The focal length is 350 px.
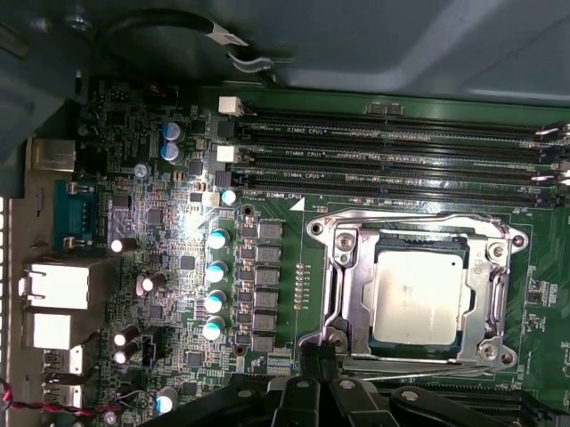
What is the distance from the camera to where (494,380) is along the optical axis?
0.548 ft

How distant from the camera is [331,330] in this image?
0.161 m

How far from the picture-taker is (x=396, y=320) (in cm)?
15.8

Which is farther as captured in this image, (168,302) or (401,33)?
(168,302)

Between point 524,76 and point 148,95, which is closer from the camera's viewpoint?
point 524,76

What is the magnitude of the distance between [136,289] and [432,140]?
0.153m

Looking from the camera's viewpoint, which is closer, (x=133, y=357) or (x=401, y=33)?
(x=401, y=33)

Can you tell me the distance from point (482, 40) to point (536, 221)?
0.319ft

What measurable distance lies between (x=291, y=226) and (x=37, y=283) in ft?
0.345

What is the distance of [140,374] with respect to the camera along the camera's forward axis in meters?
0.166

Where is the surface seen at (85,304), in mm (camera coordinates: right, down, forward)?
(-77, 33, 137)

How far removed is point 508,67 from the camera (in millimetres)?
126

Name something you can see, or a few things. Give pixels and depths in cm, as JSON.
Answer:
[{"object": "cpu cover", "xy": [352, 277], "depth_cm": 15.8}]

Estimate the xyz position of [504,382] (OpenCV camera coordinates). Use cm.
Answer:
(10.6, 7.8, 16.7)

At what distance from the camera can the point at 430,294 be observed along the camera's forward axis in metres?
0.157

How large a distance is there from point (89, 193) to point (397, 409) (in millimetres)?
151

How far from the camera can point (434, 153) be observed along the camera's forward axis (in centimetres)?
16.0

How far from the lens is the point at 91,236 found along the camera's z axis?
162mm
